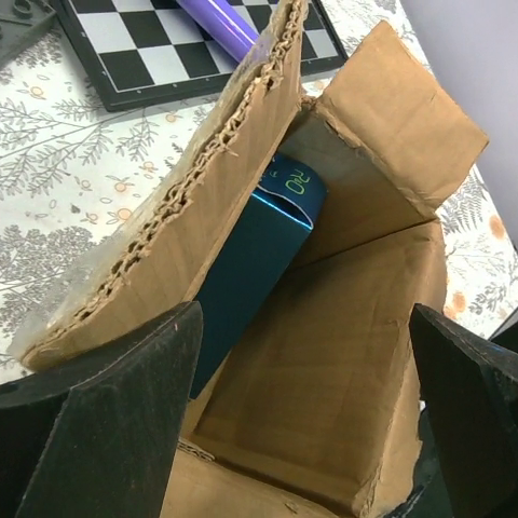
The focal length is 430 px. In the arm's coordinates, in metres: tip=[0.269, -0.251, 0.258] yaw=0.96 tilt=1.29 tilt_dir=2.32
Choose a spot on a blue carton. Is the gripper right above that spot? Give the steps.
Blue carton: pixel (278, 216)
Spot straight below the gripper: (135, 367)
Error right in the image ≈ 0.017 m
Error up in the image ≈ 0.063 m
Image right, in the arm's axes = (cos(yaw), sin(yaw)) = (cos(0.96), sin(0.96)) = (0.574, 0.819)
Image up, in the arm's axes = (-sin(yaw), cos(yaw)) = (-0.819, 0.574)
Move = error right × image right + error up × image up = 0.017 × (0.574, 0.819) + 0.063 × (-0.819, 0.574) = (-0.042, 0.050) m
Goal = tip + move = (0.269, -0.251) + (-0.042, 0.050) = (0.227, -0.201) m
Length of the move = √((-0.042)² + 0.050²) = 0.065 m
Lined up (within 0.02 m)? 0.065 ≥ 0.02, so no
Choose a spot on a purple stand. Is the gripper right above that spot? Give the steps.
Purple stand: pixel (237, 31)
Spot straight below the gripper: (135, 367)
Error right in the image ≈ 0.033 m
Error up in the image ≈ 0.309 m
Image right, in the arm's axes = (cos(yaw), sin(yaw)) = (cos(0.96), sin(0.96)) = (0.574, 0.819)
Image up, in the arm's axes = (-sin(yaw), cos(yaw)) = (-0.819, 0.574)
Move = error right × image right + error up × image up = 0.033 × (0.574, 0.819) + 0.309 × (-0.819, 0.574) = (-0.234, 0.204) m
Goal = tip + move = (0.269, -0.251) + (-0.234, 0.204) = (0.035, -0.047) m
Length of the move = √((-0.234)² + 0.204²) = 0.310 m
Lined up (within 0.02 m)? 0.310 ≥ 0.02, so no
